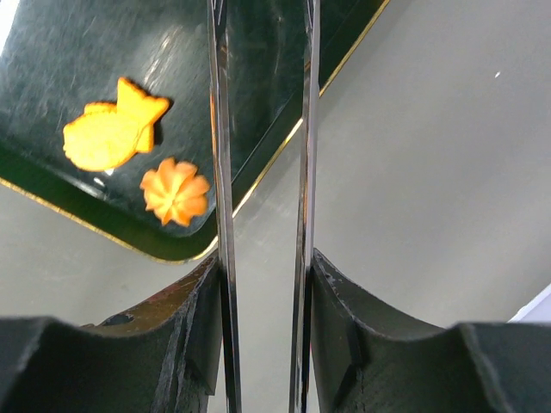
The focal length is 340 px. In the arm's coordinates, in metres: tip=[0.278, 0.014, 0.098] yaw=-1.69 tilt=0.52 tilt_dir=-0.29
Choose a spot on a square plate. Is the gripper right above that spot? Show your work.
Square plate: pixel (67, 49)
Going straight down, the gripper lands at: (256, 193)
Offset right in the picture ~ -0.103 m
Offset up in the picture ~ 0.088 m
Picture right, in the arm's axes = (cos(yaw), sin(yaw)) = (cos(-1.69), sin(-1.69)) = (-0.119, -0.993)
Picture up, in the arm's axes = (-sin(yaw), cos(yaw)) = (0.993, -0.119)
Move = offset right * picture right + offset up * picture up = -0.103 * (-0.119, -0.993) + 0.088 * (0.993, -0.119) = (0.100, 0.092) m
New position = tip + move = (0.278, 0.014) + (0.100, 0.092) = (0.378, 0.106) m
Distance to move = sqrt(0.100**2 + 0.092**2) = 0.136 m
Lined up (within 0.02 m)? 0.136 >= 0.02, so no
